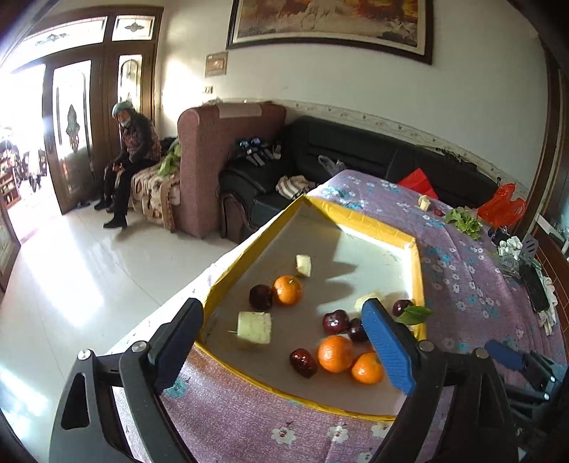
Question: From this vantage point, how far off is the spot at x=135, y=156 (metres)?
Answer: Somewhere near 1.556 m.

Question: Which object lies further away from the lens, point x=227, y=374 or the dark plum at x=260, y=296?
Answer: I'd go with the dark plum at x=260, y=296.

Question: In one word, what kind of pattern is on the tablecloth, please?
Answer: Floral

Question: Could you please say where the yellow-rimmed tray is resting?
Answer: The yellow-rimmed tray is on the table covered with a patterned cloth.

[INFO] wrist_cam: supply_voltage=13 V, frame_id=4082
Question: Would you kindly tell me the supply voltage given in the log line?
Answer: The supply voltage in the log line is 13 V.

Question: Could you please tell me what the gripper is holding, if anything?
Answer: Nothing

